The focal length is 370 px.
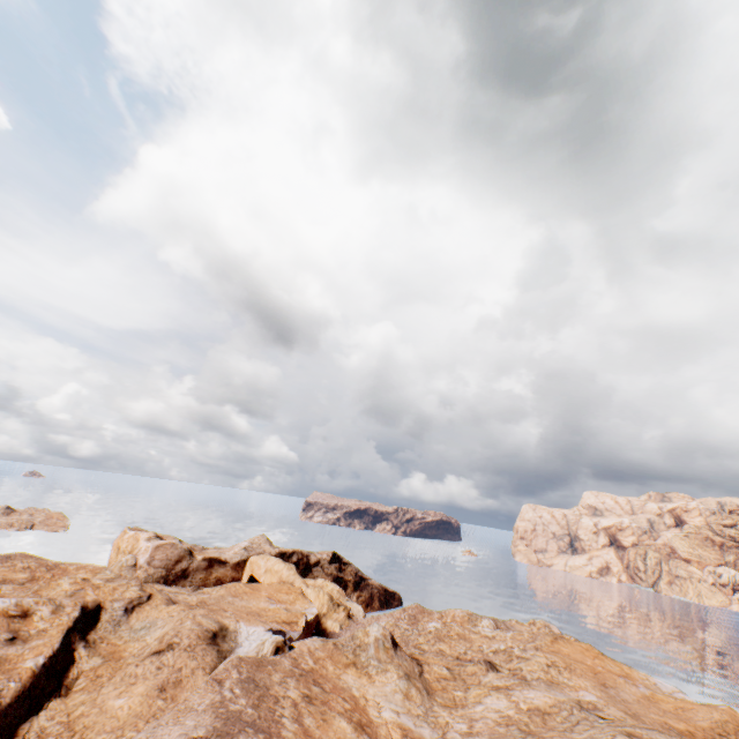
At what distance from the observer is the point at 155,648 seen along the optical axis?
24.3 meters

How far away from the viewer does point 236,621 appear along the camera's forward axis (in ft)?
91.2

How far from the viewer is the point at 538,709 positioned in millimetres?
22516

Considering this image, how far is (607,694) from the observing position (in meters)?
25.7

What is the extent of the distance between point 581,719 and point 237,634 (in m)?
22.3

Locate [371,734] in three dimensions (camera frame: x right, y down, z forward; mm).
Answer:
(89, 18761, 18969)

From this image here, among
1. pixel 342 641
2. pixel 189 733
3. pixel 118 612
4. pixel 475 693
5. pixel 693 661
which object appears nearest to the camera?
pixel 189 733

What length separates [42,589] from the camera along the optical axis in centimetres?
3012

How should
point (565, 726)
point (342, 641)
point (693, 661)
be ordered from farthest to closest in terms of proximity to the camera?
1. point (693, 661)
2. point (342, 641)
3. point (565, 726)

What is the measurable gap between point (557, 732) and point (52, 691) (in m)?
28.1

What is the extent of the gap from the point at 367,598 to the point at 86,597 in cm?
5479

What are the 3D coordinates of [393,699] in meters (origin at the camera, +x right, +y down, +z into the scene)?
(1.45, 20.17, 22.61)

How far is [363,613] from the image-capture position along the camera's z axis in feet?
177

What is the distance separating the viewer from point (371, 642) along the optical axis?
26.6 meters

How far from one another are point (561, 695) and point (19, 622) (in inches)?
1433

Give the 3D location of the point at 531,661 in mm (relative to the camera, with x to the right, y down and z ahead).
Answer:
(12740, 22895, 29016)

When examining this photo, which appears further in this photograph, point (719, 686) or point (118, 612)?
point (719, 686)

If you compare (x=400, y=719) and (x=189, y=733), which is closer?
(x=189, y=733)

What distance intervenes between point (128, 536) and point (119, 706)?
2041 inches

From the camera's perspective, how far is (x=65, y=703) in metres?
20.6

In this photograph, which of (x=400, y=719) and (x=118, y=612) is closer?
(x=400, y=719)

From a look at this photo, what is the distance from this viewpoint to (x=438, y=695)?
971 inches

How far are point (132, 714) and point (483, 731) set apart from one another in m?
18.8
